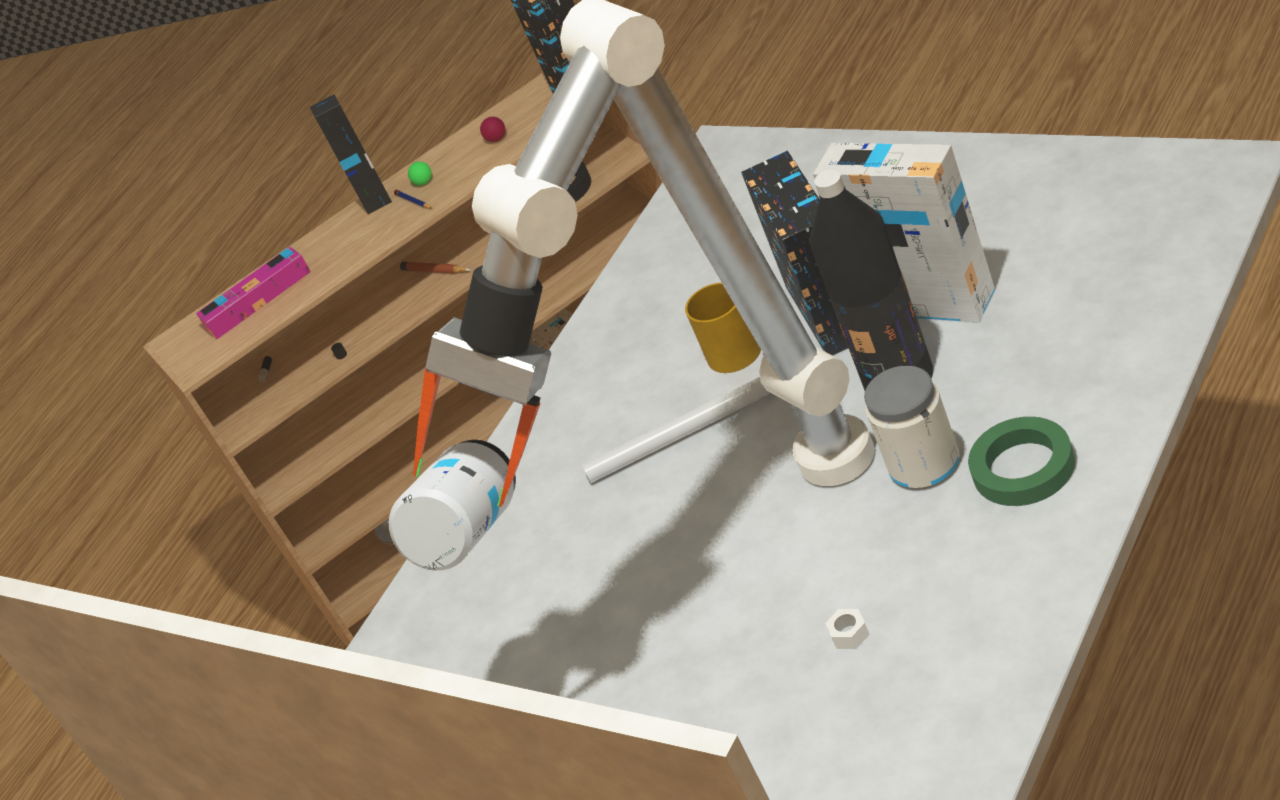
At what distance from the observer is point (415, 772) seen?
5.851ft

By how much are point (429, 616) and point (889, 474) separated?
57.6 cm

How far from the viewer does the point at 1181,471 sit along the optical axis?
341.9 centimetres

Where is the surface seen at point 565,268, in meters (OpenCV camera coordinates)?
(-0.132, -0.233, 3.642)

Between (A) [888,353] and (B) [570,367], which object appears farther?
(B) [570,367]

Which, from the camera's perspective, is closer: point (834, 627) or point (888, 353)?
point (834, 627)

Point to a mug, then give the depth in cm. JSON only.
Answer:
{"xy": [721, 330], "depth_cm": 254.9}

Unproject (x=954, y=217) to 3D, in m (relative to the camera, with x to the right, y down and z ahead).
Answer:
(0.370, -0.215, 2.418)

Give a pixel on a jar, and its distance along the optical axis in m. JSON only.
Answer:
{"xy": [451, 505], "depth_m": 1.999}

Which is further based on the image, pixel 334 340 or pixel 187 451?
pixel 187 451

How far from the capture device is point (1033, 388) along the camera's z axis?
2.391 metres

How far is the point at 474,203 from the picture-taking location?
1.959 metres

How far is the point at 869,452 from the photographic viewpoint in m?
2.384

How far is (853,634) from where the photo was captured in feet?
7.176

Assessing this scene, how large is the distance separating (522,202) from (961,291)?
2.491ft

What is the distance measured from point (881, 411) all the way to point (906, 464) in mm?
79

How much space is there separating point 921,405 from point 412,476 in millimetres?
1527

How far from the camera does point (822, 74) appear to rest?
15.192 ft

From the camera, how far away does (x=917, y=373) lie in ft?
7.522
